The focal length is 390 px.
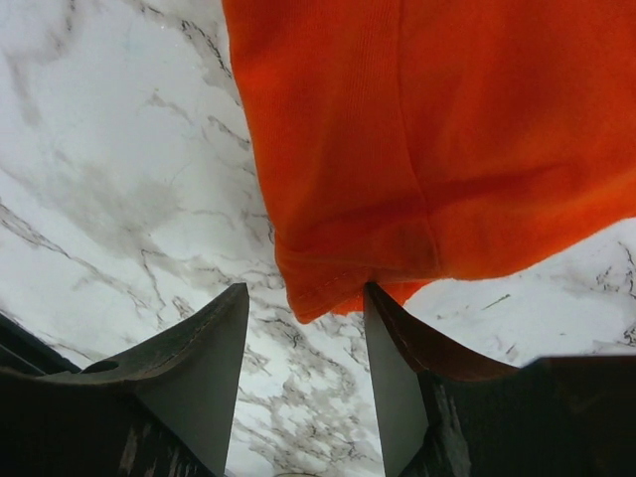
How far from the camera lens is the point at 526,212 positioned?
0.121 metres

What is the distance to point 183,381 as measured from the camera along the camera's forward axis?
78mm

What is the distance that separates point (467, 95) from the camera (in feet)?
0.348

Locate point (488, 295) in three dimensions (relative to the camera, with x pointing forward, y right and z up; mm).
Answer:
(162, 70, -23)

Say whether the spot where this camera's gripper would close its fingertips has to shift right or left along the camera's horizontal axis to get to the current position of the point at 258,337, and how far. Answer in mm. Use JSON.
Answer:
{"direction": "left", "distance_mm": 26}

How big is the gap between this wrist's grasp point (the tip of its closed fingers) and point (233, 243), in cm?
3.7

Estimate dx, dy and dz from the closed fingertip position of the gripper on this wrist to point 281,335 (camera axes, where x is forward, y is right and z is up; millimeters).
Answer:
(50, -14, -29)

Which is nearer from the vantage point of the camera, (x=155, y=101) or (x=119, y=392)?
(x=119, y=392)

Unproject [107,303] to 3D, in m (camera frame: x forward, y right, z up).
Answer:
(0.199, -0.110, -0.032)

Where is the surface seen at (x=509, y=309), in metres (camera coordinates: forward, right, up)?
(0.166, 0.081, -0.030)

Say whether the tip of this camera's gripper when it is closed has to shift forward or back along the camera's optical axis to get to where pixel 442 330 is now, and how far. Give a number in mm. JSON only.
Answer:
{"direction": "forward", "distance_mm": 32}

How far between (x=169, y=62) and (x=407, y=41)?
0.068 meters

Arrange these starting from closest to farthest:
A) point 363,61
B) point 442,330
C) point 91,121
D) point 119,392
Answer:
point 119,392
point 363,61
point 91,121
point 442,330

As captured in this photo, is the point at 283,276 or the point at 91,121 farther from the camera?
the point at 283,276

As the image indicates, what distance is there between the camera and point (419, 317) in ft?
0.581

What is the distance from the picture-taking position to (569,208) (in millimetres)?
119

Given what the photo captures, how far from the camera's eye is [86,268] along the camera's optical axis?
0.182 metres

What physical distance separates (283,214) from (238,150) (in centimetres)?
2.6

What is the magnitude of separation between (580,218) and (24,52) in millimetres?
179

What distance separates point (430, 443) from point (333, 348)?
14.2cm

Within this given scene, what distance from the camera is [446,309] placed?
0.171 metres

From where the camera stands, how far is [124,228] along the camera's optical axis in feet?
0.530

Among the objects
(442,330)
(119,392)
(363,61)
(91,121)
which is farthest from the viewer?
(442,330)

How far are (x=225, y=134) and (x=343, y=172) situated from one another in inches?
1.60

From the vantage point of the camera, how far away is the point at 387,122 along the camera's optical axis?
11.3 centimetres

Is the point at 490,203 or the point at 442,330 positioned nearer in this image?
the point at 490,203

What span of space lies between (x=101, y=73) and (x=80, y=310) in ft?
0.462
